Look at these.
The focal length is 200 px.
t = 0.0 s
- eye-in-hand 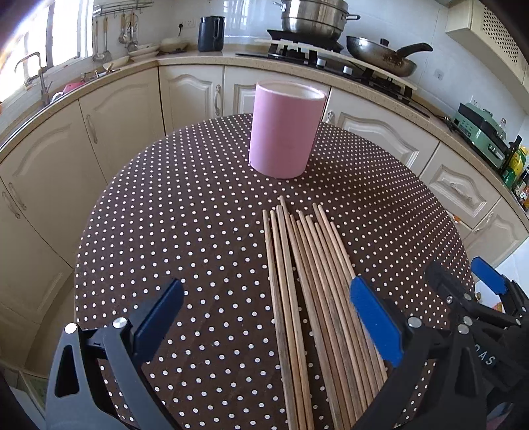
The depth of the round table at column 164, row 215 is 0.193 meters.
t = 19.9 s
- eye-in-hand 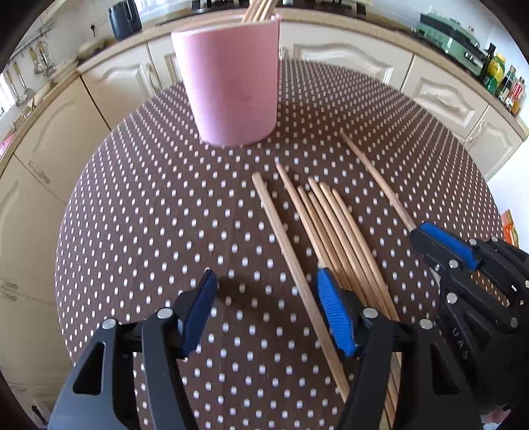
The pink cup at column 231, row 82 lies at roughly 0.108 meters from the camera.
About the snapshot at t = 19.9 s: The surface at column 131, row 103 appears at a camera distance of 0.584 meters.
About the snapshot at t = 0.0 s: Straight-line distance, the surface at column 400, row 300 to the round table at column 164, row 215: 0.258 meters.
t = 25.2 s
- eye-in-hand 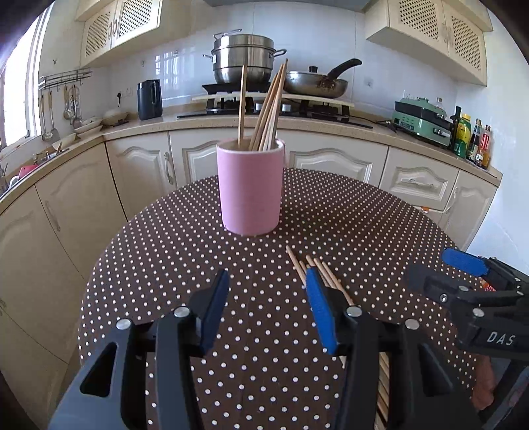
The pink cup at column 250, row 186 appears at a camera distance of 0.225 meters.
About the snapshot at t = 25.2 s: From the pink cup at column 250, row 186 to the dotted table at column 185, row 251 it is 0.112 meters.
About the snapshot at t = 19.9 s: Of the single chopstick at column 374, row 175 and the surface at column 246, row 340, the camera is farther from the single chopstick at column 374, row 175.
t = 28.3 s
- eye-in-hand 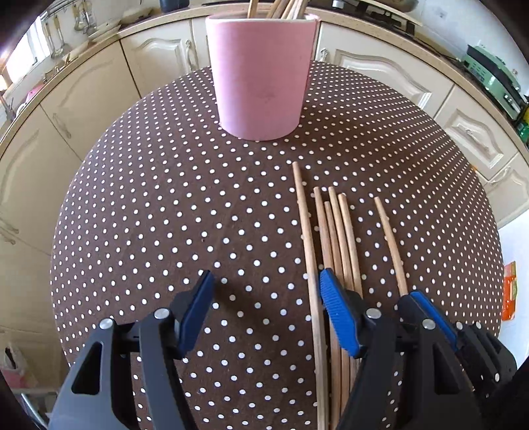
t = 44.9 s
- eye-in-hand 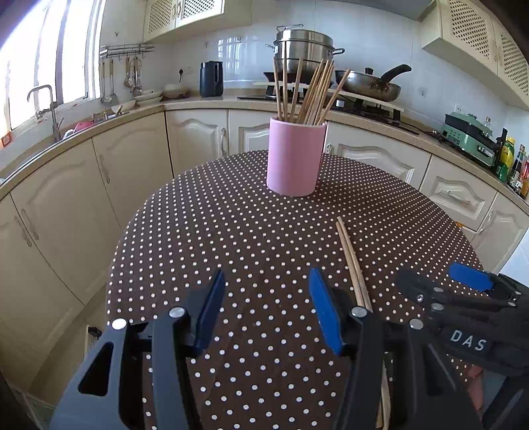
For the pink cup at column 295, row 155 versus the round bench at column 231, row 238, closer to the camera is the round bench.
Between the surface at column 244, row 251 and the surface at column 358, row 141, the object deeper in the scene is the surface at column 358, row 141.
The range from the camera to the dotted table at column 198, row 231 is 0.237 meters.
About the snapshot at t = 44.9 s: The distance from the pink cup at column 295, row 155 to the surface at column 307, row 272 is 0.158 meters.
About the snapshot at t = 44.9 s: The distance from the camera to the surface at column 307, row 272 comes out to 0.197 meters.
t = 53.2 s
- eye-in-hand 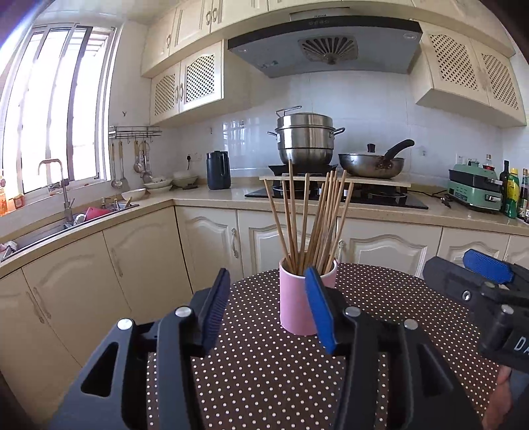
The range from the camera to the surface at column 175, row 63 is 1.041 meters.
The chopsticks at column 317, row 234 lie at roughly 0.312 meters from the camera.
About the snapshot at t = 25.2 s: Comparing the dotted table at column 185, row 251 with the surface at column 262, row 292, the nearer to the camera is the surface at column 262, row 292.
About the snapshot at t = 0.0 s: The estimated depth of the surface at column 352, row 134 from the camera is 0.389 meters.
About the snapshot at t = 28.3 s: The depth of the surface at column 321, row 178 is 0.159 meters.
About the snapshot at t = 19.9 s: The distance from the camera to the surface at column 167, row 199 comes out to 0.143 meters.
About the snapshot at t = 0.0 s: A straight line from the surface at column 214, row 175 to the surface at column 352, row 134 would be 0.321 meters long.
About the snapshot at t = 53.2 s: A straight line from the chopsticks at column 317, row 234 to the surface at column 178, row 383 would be 0.292 meters long.
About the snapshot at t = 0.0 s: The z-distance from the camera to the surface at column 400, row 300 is 0.162 meters.
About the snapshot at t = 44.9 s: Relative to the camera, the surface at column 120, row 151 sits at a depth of 0.706 meters.
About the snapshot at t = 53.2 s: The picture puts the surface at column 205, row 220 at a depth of 0.948 meters.
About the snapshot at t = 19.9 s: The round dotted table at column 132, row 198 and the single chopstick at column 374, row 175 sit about 0.204 meters from each other.
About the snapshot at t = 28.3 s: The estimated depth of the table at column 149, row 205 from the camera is 0.145 meters.
